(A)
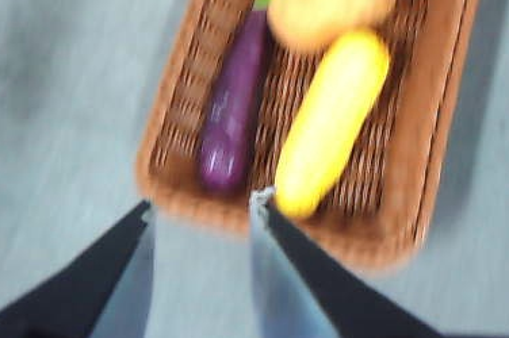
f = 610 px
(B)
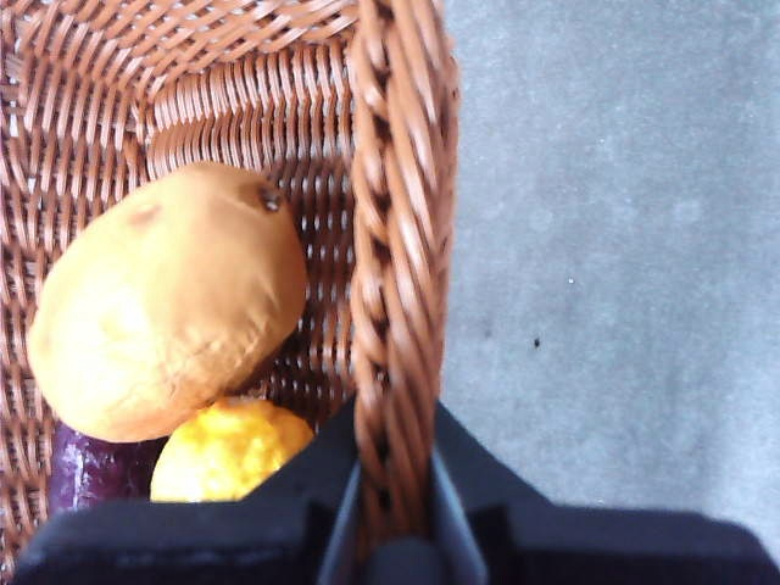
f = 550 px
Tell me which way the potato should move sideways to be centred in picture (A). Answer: left
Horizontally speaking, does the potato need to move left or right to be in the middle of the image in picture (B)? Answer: right
